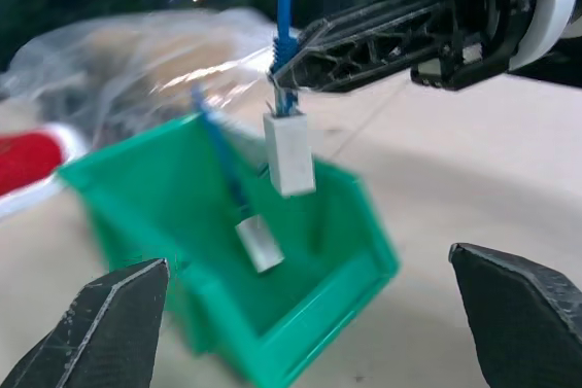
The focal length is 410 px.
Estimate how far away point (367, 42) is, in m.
0.14
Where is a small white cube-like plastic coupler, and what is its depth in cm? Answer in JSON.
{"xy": [291, 152], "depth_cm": 18.1}
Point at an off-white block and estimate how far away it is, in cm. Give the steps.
Pixel: (259, 245)
Edges: (246, 218), (272, 266)
Span in the image = √((272 − 246)² + (266 − 218)²) = 55 px
True span ≈ 3.8 cm
Depth = focal length × true span ÷ span in the image = 410 × 3.8 ÷ 55 = 28.3 cm
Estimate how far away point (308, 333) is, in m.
0.21
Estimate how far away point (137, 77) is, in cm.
41.5
